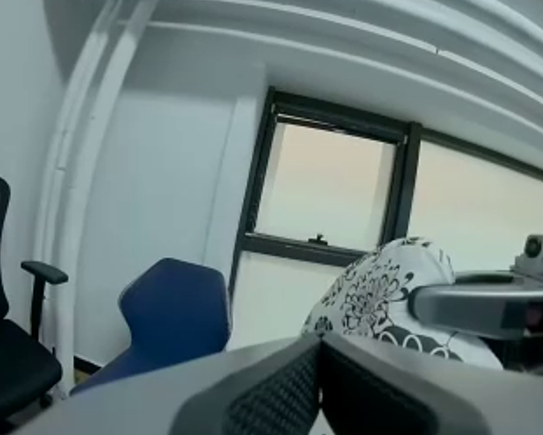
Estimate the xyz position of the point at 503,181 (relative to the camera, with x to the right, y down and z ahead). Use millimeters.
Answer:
(1672, -248, 1471)

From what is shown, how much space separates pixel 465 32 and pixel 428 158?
2.688ft

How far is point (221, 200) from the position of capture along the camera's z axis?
1200mm

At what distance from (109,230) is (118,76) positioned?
2.314 ft

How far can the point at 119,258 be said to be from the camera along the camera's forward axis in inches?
48.10

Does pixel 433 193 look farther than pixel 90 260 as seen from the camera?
Yes

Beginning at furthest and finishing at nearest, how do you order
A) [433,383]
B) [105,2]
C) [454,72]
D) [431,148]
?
[431,148] → [454,72] → [105,2] → [433,383]

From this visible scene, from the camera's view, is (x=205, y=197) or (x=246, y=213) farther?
(x=246, y=213)

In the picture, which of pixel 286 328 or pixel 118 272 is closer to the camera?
pixel 118 272

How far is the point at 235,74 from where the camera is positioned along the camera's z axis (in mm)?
1190

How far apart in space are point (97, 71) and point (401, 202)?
170.3cm

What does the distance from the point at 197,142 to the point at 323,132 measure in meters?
0.741

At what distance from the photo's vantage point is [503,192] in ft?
4.833

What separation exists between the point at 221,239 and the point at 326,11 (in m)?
1.115

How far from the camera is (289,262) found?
1.507 m

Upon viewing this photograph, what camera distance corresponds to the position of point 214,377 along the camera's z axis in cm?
7.6

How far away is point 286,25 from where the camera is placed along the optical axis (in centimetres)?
116.2

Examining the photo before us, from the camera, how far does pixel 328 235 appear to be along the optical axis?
1.535 m

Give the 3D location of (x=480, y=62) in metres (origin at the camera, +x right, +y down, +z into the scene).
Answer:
(0.987, -0.752, 0.910)

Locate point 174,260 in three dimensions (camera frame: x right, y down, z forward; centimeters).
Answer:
(-39.3, 17.4, 105.8)

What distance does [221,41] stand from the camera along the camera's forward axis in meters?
1.188

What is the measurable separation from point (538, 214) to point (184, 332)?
251.6 centimetres

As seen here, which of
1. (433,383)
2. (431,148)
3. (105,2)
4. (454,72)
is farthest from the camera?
(431,148)
